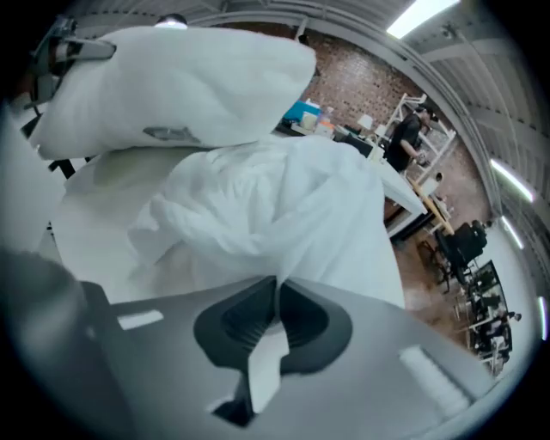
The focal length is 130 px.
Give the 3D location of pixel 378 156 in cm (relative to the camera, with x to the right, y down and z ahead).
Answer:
(79.1, -44.4, 80.4)

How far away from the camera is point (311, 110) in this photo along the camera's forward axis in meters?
0.737

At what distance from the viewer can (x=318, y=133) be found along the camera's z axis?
590mm

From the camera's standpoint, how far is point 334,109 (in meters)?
1.898

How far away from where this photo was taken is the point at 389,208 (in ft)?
5.758

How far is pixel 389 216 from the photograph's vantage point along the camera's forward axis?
1822 millimetres

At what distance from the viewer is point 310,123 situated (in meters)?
0.631

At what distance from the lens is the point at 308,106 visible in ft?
2.380

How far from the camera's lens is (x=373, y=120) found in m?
1.788

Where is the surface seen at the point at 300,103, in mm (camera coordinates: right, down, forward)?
(163, -759, 723)

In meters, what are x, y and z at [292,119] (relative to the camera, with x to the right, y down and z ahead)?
(0.114, -0.681, 0.803)

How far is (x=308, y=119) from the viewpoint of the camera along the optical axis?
0.615 metres
